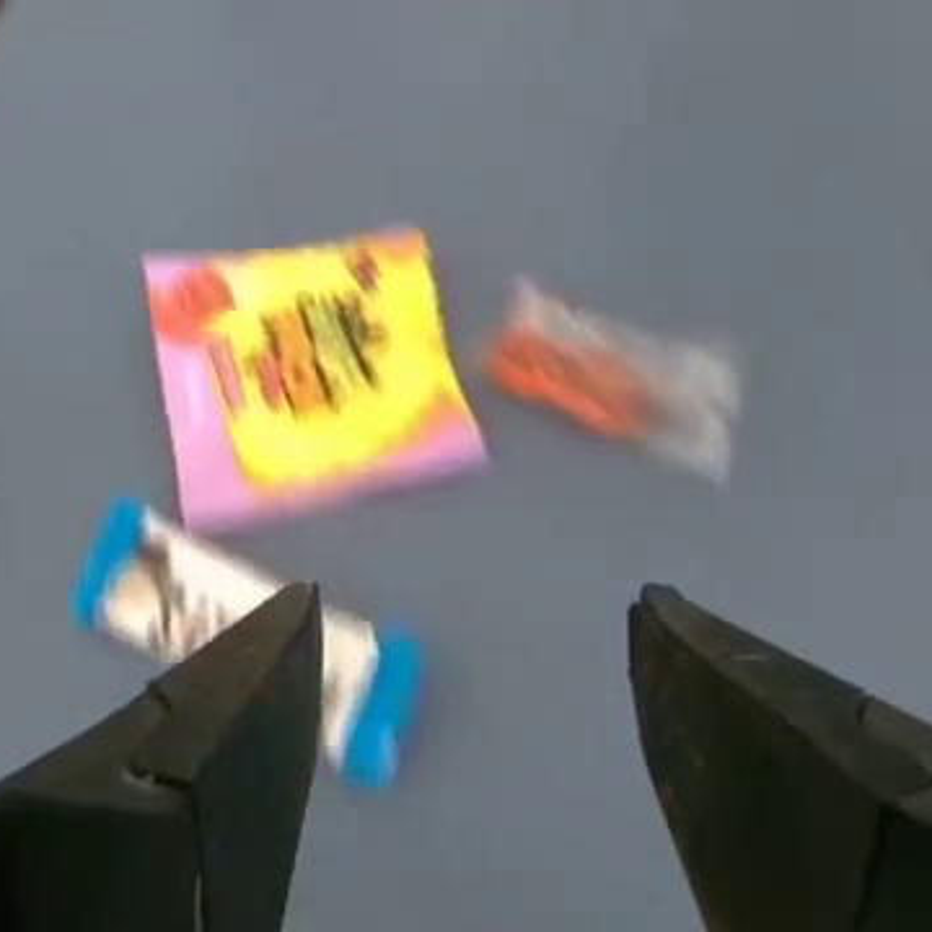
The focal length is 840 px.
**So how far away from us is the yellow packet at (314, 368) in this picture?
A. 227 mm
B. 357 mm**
A.

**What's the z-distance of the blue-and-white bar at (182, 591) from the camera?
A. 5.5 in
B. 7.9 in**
B.

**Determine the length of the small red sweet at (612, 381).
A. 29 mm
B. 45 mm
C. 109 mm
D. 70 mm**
D.

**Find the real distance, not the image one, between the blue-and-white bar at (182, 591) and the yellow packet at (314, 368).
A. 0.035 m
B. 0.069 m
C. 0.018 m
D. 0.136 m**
B.

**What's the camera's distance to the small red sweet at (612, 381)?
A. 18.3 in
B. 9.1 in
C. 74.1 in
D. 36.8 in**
B.

